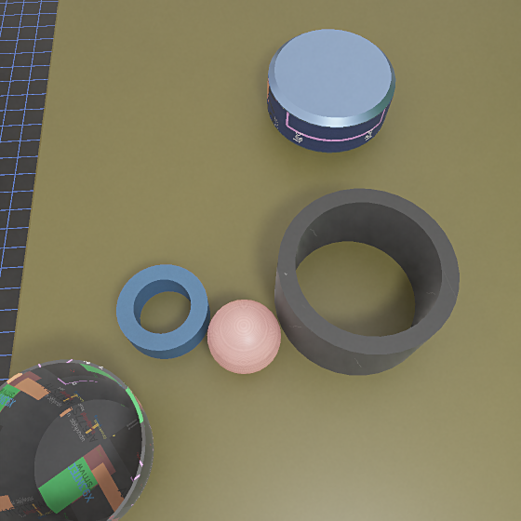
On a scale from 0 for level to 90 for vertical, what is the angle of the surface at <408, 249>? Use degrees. Around 90°.
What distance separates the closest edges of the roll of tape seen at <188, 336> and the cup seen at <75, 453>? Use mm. Around 25 millimeters.
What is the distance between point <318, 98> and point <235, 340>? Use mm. Around 168 millimeters.
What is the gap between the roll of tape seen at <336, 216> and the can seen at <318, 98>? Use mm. Around 56 millimeters.
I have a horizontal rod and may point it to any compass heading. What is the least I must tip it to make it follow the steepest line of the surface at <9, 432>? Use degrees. Around 83°.
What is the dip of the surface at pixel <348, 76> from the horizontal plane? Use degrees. Around 0°.
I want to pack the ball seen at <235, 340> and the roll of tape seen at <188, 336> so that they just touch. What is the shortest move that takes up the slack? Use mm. Around 4 millimeters.
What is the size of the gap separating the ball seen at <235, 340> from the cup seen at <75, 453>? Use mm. Around 44 millimeters.
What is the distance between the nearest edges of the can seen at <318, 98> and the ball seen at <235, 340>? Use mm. Around 122 millimeters.
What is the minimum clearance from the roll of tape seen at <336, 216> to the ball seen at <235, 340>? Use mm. Around 4 millimeters.
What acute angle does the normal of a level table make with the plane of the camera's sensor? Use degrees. Around 66°.
